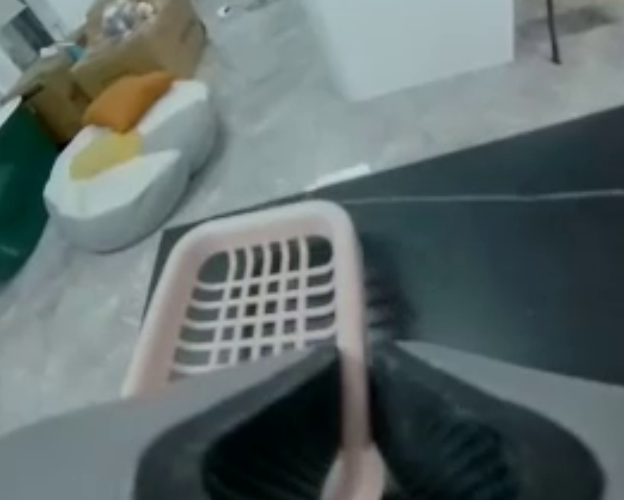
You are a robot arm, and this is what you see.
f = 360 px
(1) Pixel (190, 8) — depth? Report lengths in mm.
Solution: It's roughly 2123mm from the lens.
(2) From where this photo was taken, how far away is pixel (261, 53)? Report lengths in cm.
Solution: That's 193.6cm.
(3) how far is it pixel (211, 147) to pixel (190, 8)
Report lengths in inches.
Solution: Looks like 55.1in.
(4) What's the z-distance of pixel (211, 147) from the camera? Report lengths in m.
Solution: 1.550m, roughly.
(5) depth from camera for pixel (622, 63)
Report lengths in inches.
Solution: Pixel (622, 63) sits about 38.8in away.
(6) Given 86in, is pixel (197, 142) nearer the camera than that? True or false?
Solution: True
